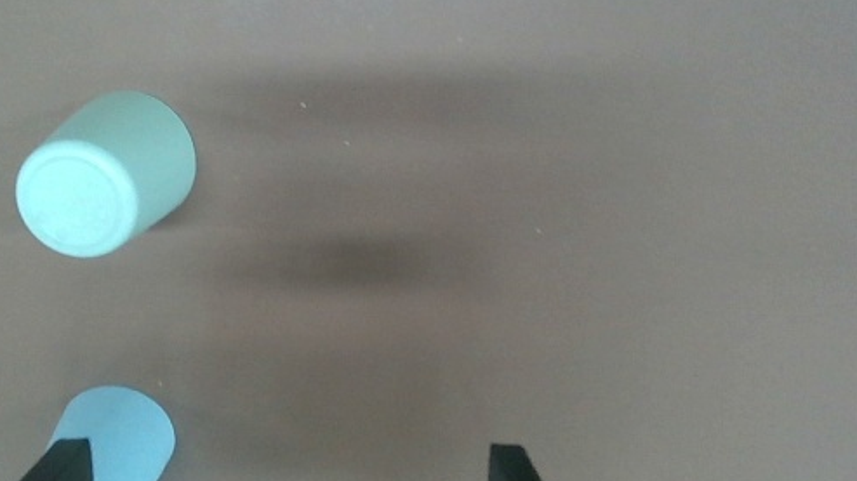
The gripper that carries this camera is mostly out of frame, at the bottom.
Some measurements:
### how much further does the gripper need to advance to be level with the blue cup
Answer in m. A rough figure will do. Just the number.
0.20

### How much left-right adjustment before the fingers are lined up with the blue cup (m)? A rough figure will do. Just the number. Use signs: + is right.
-0.11

